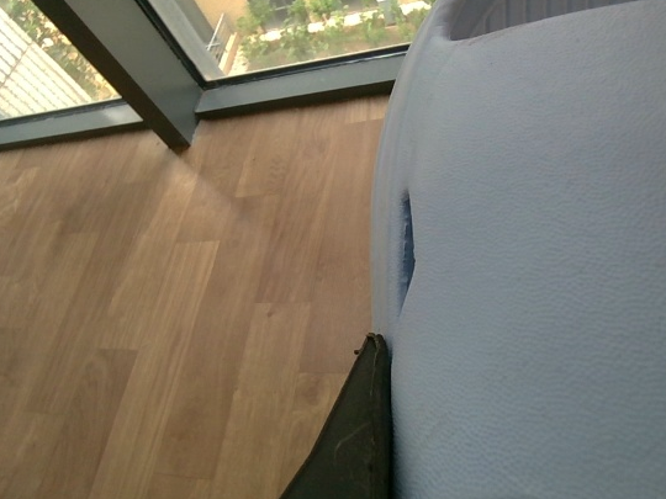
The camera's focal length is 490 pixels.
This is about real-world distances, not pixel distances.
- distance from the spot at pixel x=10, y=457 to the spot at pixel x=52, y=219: 53.9 centimeters.
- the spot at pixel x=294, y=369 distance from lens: 73.1 centimeters.
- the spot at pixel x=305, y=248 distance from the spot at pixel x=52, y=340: 54.2 centimeters.
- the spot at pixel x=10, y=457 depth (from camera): 86.3 centimeters.
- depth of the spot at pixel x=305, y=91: 105.0 centimeters.
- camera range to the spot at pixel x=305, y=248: 84.5 centimeters.
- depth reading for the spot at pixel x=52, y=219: 117.2 centimeters.
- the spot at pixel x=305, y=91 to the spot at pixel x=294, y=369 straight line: 60.4 centimeters.
